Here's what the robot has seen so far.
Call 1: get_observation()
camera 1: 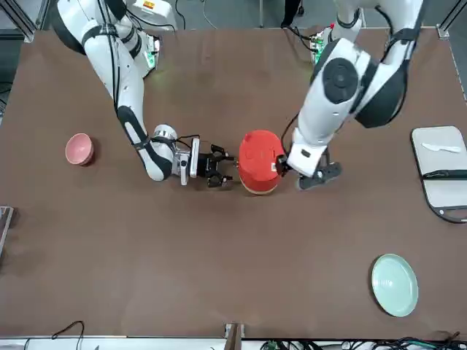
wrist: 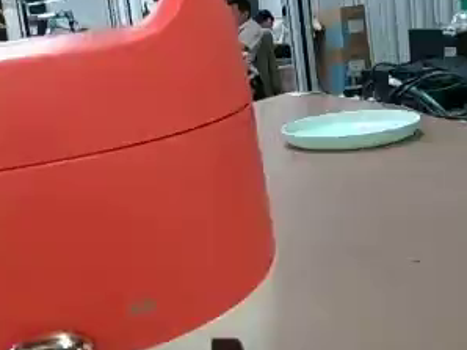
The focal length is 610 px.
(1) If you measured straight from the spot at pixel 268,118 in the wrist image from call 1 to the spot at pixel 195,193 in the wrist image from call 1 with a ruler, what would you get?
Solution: Roughly 0.944 m.
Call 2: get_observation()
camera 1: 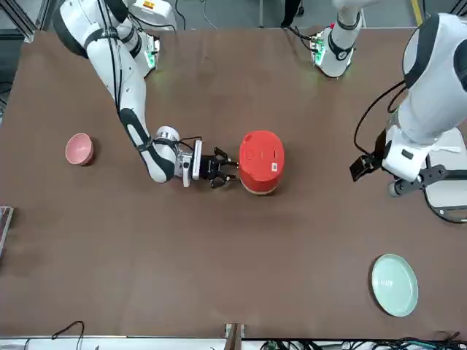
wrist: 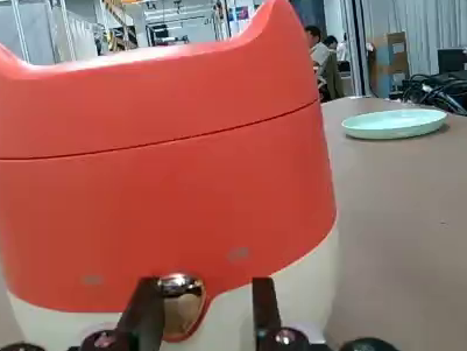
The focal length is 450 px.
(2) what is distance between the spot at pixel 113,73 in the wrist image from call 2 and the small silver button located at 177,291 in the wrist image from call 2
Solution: Roughly 0.083 m.
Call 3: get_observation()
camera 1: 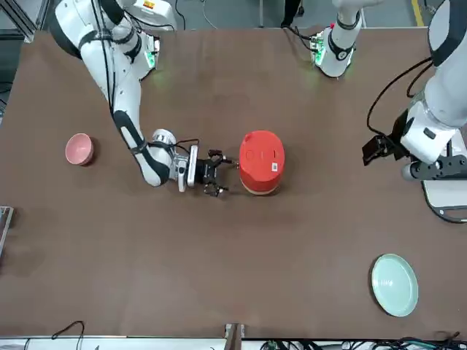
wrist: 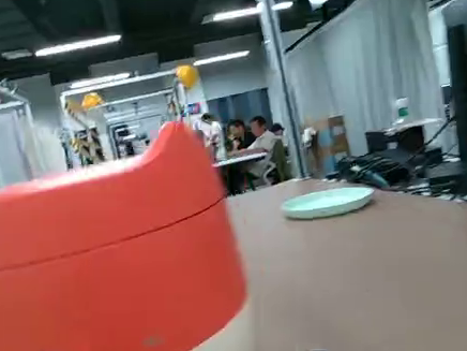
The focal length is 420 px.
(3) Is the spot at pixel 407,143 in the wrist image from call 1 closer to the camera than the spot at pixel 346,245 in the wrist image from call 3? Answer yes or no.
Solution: No.
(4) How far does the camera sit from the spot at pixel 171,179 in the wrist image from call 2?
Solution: Roughly 0.167 m.
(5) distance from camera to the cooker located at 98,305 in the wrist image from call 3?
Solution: Roughly 0.177 m.
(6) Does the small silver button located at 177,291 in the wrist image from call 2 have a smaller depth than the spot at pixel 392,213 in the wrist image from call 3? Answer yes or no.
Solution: Yes.
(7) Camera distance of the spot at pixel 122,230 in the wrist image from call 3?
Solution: Roughly 0.183 m.
